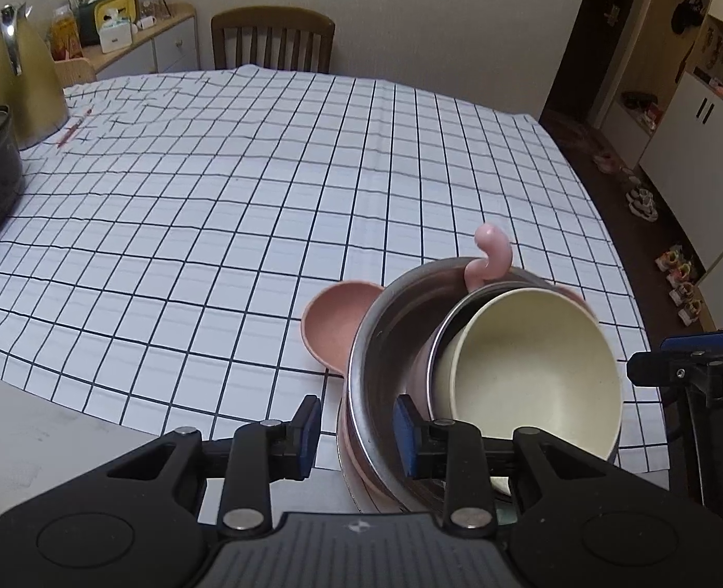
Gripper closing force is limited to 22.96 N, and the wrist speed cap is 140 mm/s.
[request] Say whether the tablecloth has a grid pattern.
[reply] Yes, it does.
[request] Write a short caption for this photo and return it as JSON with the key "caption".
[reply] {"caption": "A gripper over nested bowls on a table with a checked cloth"}
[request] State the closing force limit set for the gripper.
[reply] 22.96 N
[request] Which lies at the greater depth: the steel bowl located at column 389, row 339 or the wooden chair located at column 272, row 41?
[reply] The wooden chair sits farther back.
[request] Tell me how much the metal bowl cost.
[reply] Can't tell from a photo.
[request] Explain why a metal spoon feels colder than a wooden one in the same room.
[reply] Metal conducts heat away from your hand faster than wood does.
[request] Compare the depth of the curled handle located at column 490, row 256 and the point located at column 334, row 324. Which is farther?
[reply] The point located at column 334, row 324, I'd say.
